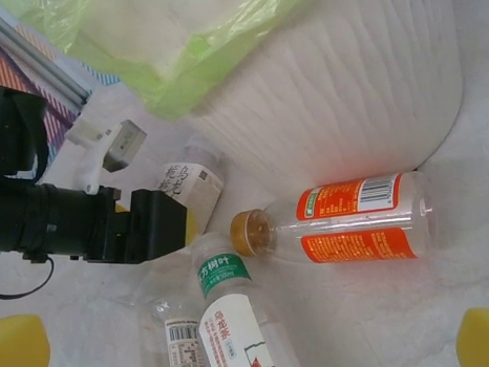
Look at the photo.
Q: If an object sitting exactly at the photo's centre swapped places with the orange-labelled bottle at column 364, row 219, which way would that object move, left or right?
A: right
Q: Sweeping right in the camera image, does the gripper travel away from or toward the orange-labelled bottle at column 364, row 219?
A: toward
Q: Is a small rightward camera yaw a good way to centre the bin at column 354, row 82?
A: yes
